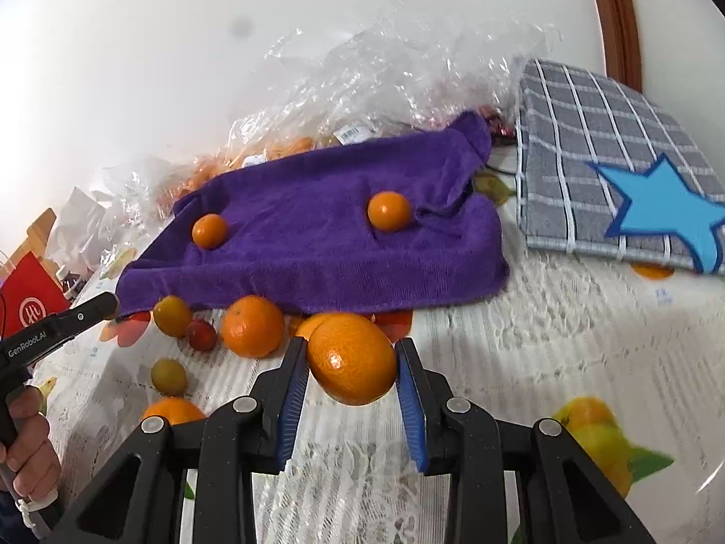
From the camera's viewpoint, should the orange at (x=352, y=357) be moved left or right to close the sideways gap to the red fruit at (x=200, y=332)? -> left
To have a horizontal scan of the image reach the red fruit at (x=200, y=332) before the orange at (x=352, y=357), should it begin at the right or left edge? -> left
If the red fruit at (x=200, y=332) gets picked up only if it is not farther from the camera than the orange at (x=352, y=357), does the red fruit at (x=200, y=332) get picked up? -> no
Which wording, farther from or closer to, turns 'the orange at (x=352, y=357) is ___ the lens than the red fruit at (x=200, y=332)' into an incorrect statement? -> farther from
